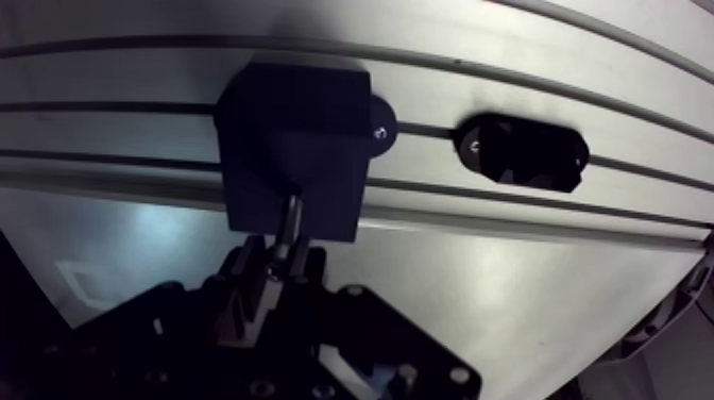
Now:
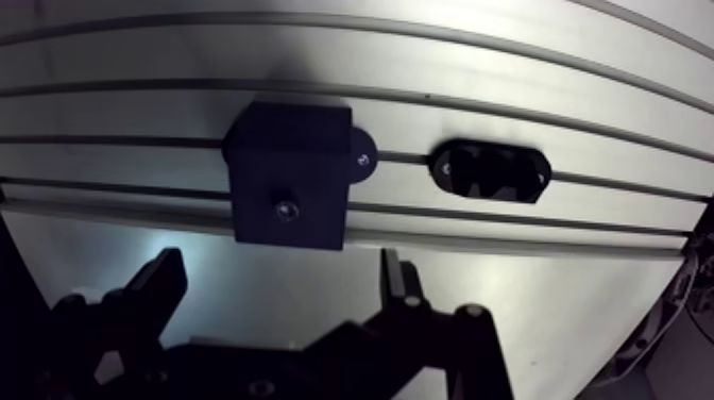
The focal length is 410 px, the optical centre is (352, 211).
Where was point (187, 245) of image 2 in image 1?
[175, 220]
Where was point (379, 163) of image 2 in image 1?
[399, 136]
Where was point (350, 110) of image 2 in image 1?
[367, 74]
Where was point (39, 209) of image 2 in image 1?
[16, 182]
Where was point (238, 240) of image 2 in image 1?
[232, 228]
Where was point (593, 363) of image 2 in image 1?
[600, 346]
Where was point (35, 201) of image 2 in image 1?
[11, 173]
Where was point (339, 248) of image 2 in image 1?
[351, 240]
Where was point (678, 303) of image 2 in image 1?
[693, 294]
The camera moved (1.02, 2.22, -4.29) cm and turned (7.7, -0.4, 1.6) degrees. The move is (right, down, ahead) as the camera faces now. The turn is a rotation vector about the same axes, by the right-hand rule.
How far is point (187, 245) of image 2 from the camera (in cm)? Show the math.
Match in image 1: (175, 220)
Lens distortion: too large to triangulate
Estimated depth ≈ 35.2 cm
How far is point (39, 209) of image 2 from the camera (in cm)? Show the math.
Match in image 1: (16, 182)
Lens distortion: too large to triangulate
Estimated depth ≈ 33.2 cm
